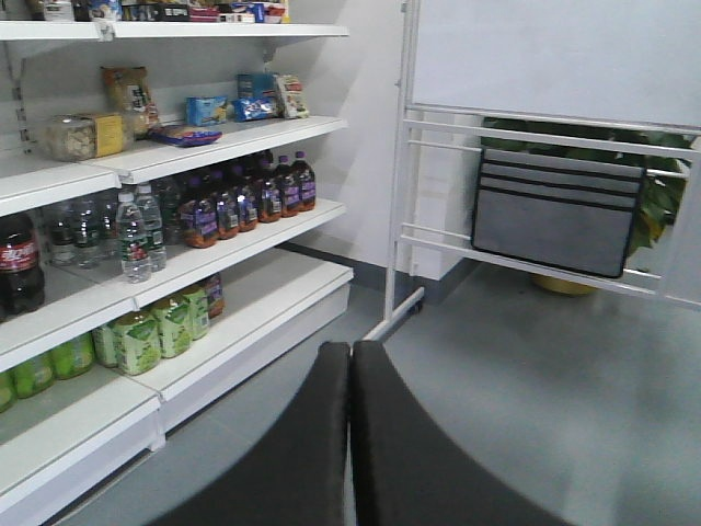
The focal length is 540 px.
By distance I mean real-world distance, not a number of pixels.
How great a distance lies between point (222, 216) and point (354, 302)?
76.6 centimetres

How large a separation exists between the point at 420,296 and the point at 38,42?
1.432m

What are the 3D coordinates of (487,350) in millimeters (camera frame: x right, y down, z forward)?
(474, 352, 1849)

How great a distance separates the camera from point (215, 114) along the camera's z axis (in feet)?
5.608

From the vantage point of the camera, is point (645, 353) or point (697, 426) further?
point (645, 353)

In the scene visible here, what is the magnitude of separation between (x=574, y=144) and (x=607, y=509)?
0.862 m

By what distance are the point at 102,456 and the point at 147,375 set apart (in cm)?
22.3

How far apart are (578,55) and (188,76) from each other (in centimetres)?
111.5

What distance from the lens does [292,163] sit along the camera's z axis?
180.6 cm

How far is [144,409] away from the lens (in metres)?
1.307

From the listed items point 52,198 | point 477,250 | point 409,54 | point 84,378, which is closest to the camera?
point 52,198

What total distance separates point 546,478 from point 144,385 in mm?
1015

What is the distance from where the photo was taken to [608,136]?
1.386 metres

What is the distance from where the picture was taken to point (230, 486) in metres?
0.066

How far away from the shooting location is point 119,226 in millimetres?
1279

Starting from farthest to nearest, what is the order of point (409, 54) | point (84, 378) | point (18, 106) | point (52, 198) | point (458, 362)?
1. point (458, 362)
2. point (409, 54)
3. point (84, 378)
4. point (18, 106)
5. point (52, 198)

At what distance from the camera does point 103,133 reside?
1259 mm

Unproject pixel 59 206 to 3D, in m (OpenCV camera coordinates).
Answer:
(-0.716, -0.100, 1.356)

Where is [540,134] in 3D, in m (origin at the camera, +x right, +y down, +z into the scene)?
(0.492, -0.289, 1.395)

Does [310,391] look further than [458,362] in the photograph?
No

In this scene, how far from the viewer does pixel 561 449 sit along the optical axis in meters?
1.417

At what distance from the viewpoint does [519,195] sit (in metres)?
1.465

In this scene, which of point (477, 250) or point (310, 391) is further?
point (477, 250)
